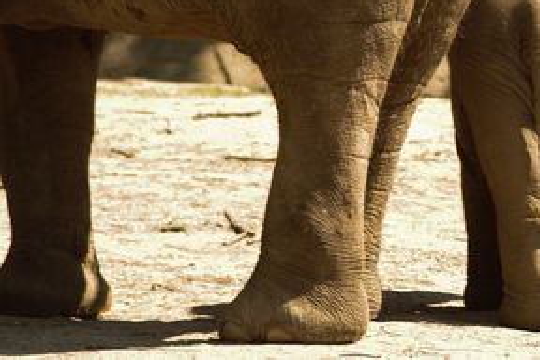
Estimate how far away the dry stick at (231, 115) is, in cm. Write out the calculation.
Edge pixels: (192, 116), (261, 113)
True size ≈ 39.5 cm
Apparent size = √((261 - 192)² + (116 - 113)²) = 69 px
Focal length ≈ 4560 px
Depth = focal length × true size / apparent size = 4560 × 39.5 / 69 = 2610.4 cm
